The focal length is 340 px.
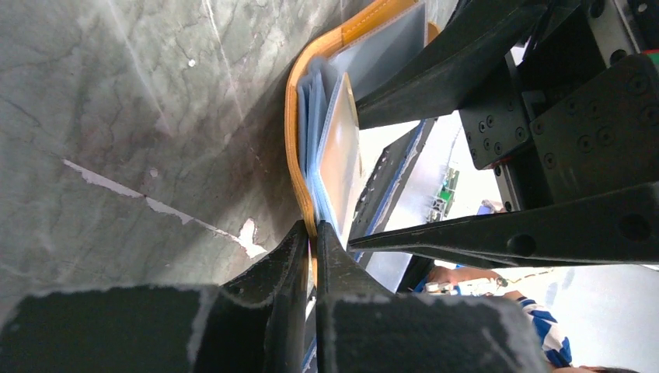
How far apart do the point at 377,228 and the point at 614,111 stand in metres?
0.27

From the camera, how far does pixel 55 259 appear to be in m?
0.09

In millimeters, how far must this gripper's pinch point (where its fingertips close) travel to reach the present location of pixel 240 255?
44

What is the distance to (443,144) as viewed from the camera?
1.946 feet

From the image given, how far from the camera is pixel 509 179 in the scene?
173mm

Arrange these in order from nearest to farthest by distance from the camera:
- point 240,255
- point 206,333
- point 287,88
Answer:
point 206,333 → point 287,88 → point 240,255

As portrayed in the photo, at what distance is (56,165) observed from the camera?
0.08 m

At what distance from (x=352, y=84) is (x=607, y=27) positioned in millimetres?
98

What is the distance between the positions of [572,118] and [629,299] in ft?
9.54

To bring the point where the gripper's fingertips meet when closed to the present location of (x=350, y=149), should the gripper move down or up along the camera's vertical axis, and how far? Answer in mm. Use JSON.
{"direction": "up", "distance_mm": 36}

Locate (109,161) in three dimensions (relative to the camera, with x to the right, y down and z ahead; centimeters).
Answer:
(-6.1, -0.8, 9.2)

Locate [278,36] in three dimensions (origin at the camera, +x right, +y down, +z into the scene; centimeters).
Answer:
(-2.0, -6.0, 13.3)

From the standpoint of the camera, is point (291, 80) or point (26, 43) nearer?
point (26, 43)

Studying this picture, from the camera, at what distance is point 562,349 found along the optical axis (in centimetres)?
98.2

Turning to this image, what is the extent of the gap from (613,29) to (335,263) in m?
0.12

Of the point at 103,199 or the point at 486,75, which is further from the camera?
the point at 486,75

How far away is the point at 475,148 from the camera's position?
0.614 ft

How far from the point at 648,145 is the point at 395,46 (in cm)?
11.3

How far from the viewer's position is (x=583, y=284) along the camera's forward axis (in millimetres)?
2275

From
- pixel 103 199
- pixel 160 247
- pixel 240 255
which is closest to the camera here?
pixel 103 199

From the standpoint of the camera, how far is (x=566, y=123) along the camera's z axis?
0.404ft

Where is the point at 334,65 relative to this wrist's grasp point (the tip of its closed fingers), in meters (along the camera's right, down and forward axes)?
(0.009, -0.074, 0.005)

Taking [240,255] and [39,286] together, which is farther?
[240,255]

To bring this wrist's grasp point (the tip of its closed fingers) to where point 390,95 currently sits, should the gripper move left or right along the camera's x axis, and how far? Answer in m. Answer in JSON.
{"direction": "right", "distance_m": 0.036}

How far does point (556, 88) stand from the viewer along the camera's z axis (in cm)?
14.4

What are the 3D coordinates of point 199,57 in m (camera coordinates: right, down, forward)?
(-0.041, -0.041, 0.105)

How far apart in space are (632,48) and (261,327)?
5.37 inches
